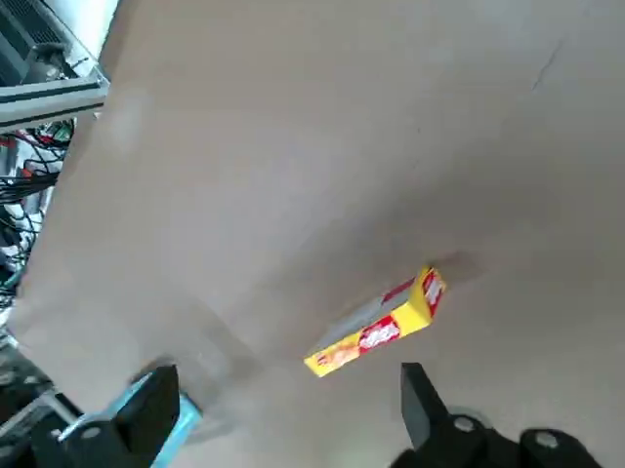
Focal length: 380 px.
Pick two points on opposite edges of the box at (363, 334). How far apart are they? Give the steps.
Actual size ≈ 21.3 cm
Opposite edges: (310, 367), (444, 284)
Apparent size = √((444 − 310)² + (367 − 284)²) = 158 px
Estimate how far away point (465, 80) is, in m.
0.37
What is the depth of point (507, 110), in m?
0.37
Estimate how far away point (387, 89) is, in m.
0.40
